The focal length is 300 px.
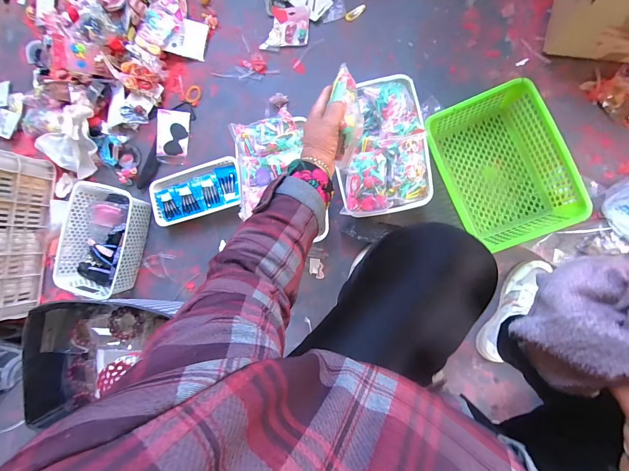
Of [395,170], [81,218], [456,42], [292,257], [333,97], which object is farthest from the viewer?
[81,218]

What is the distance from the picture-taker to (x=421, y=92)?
0.747 meters

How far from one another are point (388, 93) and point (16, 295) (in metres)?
1.163

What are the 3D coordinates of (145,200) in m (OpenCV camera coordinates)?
(-0.483, -0.100, 0.851)

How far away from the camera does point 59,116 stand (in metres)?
0.871

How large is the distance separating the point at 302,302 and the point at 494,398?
19.70 inches

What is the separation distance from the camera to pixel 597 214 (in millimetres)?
662

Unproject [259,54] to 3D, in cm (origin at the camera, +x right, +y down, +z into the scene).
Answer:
(-15.2, -50.0, 82.0)

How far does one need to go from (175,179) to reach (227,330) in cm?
69.4

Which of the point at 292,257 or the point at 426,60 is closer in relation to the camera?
the point at 292,257

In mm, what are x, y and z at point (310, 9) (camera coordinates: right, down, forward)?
(-9, -603, 795)

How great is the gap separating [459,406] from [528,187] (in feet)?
1.897

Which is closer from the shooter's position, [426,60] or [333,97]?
[333,97]

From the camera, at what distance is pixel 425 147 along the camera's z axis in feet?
2.102

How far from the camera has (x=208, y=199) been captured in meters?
0.792

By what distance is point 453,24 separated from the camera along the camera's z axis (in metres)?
0.742

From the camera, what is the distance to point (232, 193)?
0.788 m

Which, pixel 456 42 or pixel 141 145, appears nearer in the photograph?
pixel 456 42

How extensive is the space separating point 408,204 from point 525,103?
1.130 ft

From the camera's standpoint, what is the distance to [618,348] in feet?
0.747

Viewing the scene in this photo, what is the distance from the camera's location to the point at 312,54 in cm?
79.0

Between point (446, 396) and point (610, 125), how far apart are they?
75.0 centimetres

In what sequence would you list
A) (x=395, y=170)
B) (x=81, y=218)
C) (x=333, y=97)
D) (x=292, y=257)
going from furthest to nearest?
(x=81, y=218) > (x=395, y=170) > (x=333, y=97) > (x=292, y=257)
